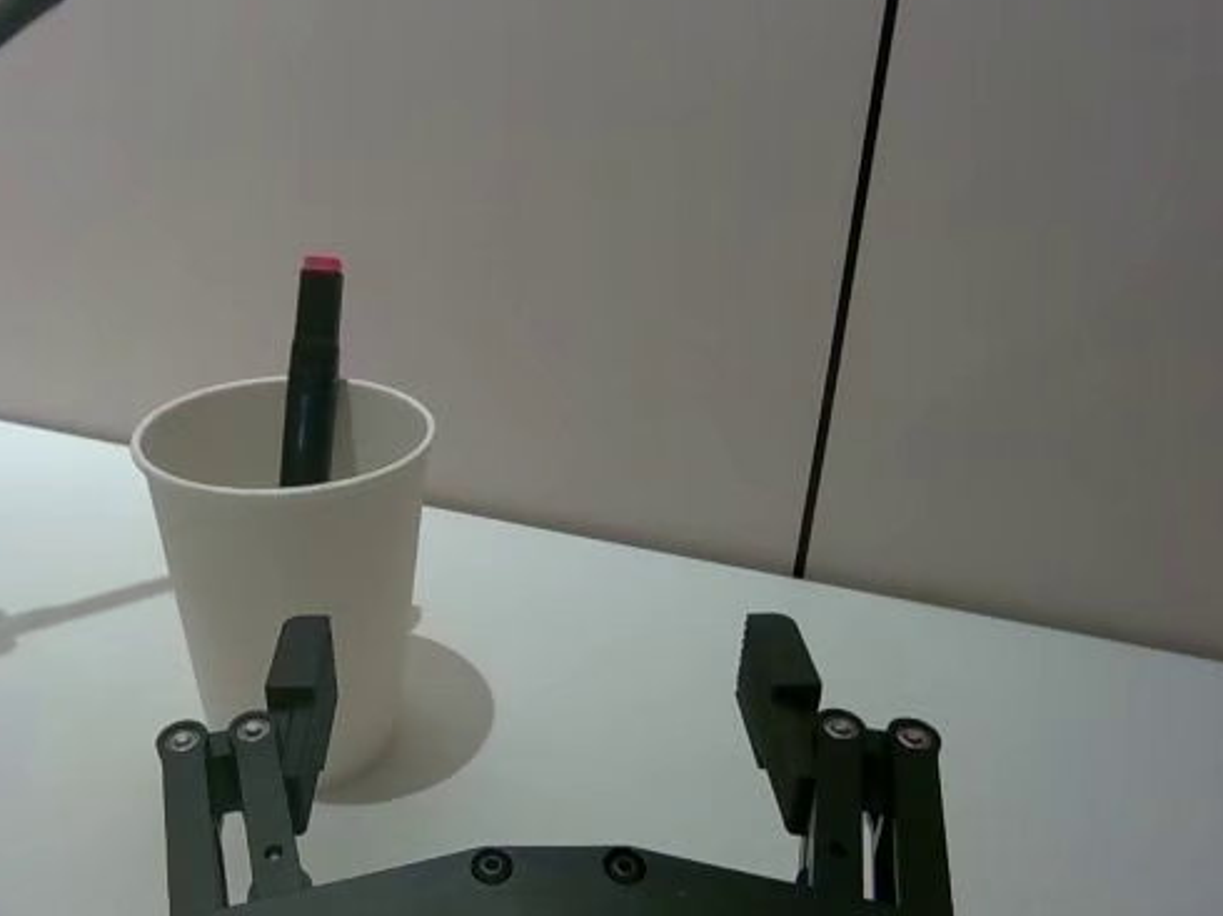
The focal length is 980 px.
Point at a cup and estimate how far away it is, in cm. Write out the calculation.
Pixel: (263, 552)
Edges: (167, 560), (410, 589)
Apparent size = √((410 - 167)² + (589 - 560)²) = 245 px
Physical size ≈ 7.0 cm
Depth = focal length × physical size / apparent size = 980 × 7.0 / 245 = 28.0 cm
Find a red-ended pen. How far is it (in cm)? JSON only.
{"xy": [313, 353], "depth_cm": 31.3}
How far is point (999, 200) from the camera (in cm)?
35.3
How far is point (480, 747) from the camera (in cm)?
32.9
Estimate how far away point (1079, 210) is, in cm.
34.5
